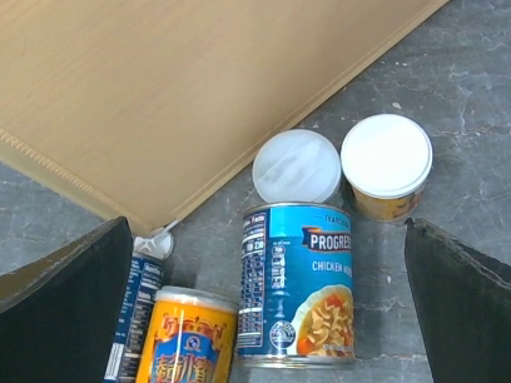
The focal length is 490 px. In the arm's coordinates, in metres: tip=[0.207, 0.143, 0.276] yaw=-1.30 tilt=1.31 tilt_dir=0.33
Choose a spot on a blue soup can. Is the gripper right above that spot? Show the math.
Blue soup can: at (294, 312)
Where the gripper would land: (325, 318)
Error right in the image ≈ -0.019 m
Error up in the image ≈ 0.003 m
Image right, in the arm's axes = (cos(yaw), sin(yaw)) = (cos(-1.30), sin(-1.30)) = (0.267, -0.964)
Image up, in the arm's axes = (-sin(yaw), cos(yaw)) = (0.964, 0.267)
Move = error right · image right + error up · image up = -0.019 · (0.267, -0.964) + 0.003 · (0.964, 0.267) = (-0.002, 0.019) m
New position = tip + move = (0.207, 0.143) + (-0.002, 0.019) = (0.205, 0.162) m
Distance to move = √((-0.002)² + 0.019²) = 0.019 m
Lined up (within 0.02 m)? 0.019 < 0.02, so yes
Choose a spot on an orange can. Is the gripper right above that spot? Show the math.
Orange can: at (184, 371)
Where the gripper would land: (325, 318)
Error right in the image ≈ -0.100 m
Error up in the image ≈ -0.031 m
Image right, in the arm's axes = (cos(yaw), sin(yaw)) = (cos(-1.30), sin(-1.30)) = (0.267, -0.964)
Image up, in the arm's axes = (-sin(yaw), cos(yaw)) = (0.964, 0.267)
Move = error right · image right + error up · image up = -0.100 · (0.267, -0.964) + (-0.031) · (0.964, 0.267) = (-0.057, 0.088) m
New position = tip + move = (0.207, 0.143) + (-0.057, 0.088) = (0.150, 0.231) m
Distance to move = √((-0.057)² + 0.088²) = 0.105 m
Lined up (within 0.02 m)? 0.105 ≥ 0.02, so no
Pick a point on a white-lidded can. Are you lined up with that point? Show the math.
White-lidded can: at (387, 152)
Where the gripper would land: (325, 318)
Error right in the image ≈ 0.051 m
Error up in the image ≈ 0.117 m
Image right, in the arm's axes = (cos(yaw), sin(yaw)) = (cos(-1.30), sin(-1.30)) = (0.267, -0.964)
Image up, in the arm's axes = (-sin(yaw), cos(yaw)) = (0.964, 0.267)
Move = error right · image right + error up · image up = 0.051 · (0.267, -0.964) + 0.117 · (0.964, 0.267) = (0.126, -0.018) m
New position = tip + move = (0.207, 0.143) + (0.126, -0.018) = (0.333, 0.125) m
Distance to move = √(0.126² + (-0.018)²) = 0.127 m
Lined up (within 0.02 m)? 0.127 ≥ 0.02, so no
